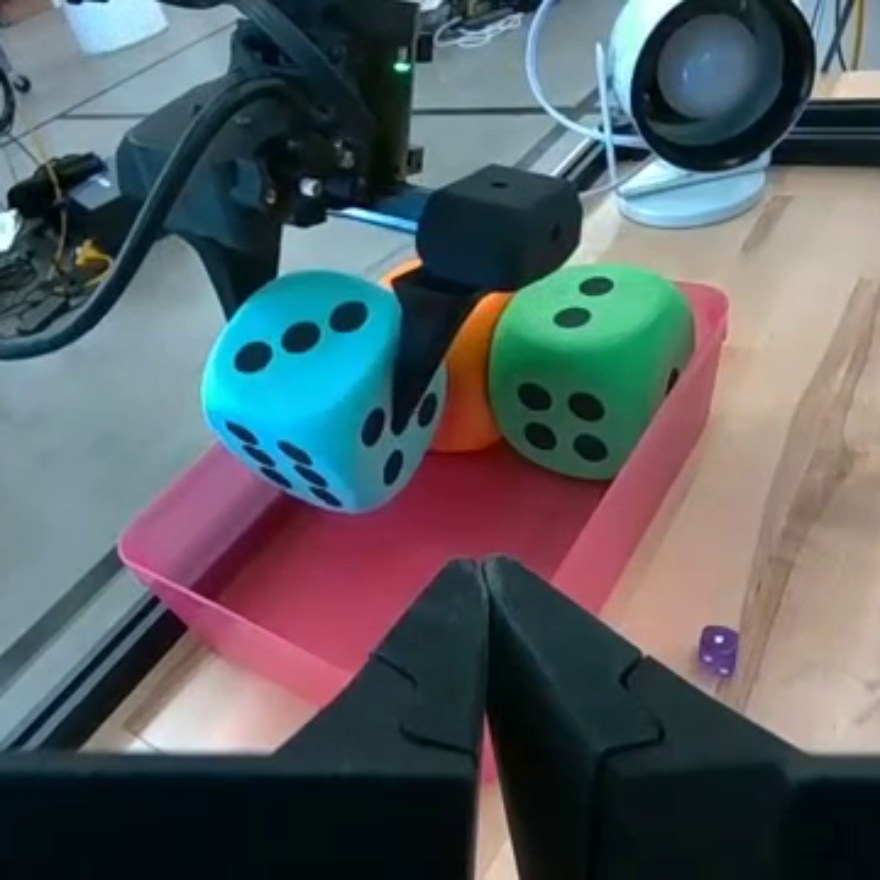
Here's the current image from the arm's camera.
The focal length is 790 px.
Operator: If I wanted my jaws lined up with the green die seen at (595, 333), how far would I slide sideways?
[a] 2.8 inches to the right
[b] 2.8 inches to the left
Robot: a
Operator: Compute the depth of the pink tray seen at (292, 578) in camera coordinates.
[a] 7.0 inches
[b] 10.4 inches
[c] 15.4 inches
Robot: c
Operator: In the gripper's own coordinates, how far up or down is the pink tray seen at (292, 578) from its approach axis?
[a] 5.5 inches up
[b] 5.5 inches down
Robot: b
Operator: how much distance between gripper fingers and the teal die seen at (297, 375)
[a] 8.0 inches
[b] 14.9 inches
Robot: a
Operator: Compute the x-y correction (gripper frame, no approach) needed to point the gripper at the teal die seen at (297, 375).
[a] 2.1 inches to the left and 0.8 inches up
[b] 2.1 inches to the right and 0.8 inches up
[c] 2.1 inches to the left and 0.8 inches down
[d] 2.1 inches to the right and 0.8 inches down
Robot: c
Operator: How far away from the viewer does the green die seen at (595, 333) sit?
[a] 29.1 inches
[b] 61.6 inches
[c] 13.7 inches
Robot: c
